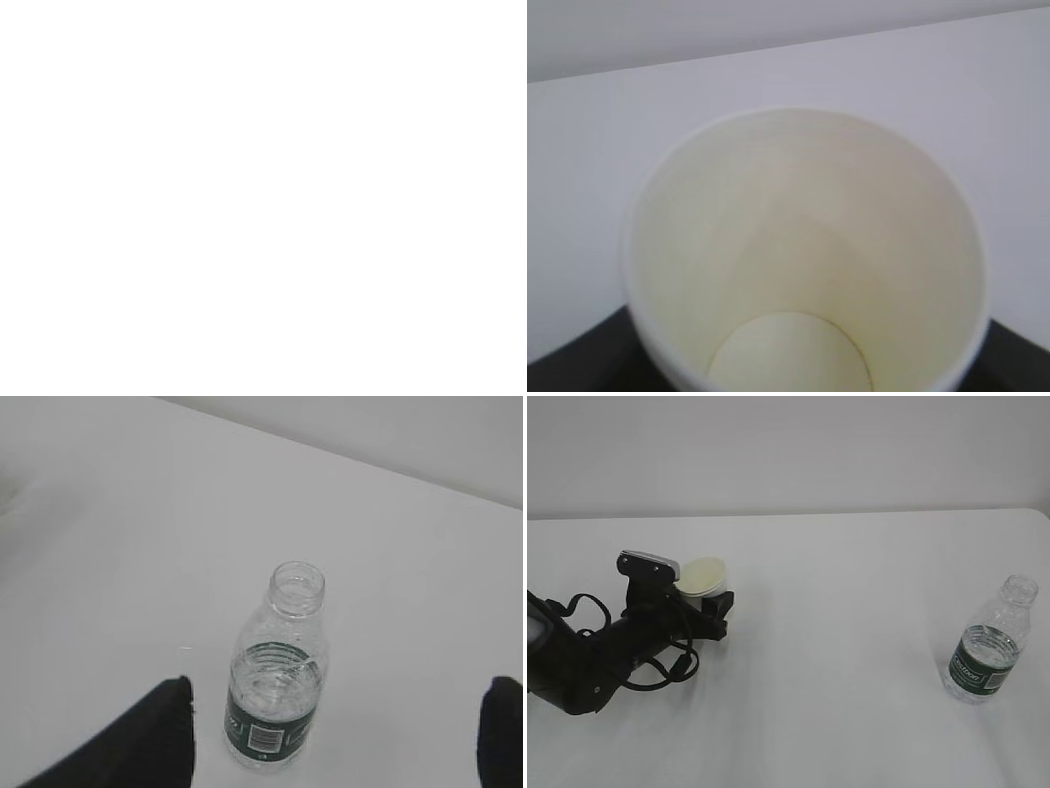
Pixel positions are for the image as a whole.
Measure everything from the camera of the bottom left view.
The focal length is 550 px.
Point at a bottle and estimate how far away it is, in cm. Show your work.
Position in the image: (276, 672)
Edges: (232, 658), (326, 669)
Size in pixels = sqrt((326 - 232)^2 + (669 - 658)^2) = 95 px
True size: about 5.7 cm
Distance = focal length * true size / size in pixels = 550 * 5.7 / 95 = 33.0 cm
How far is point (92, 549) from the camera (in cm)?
50.2
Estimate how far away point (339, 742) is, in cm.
41.9
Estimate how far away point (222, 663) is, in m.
0.446
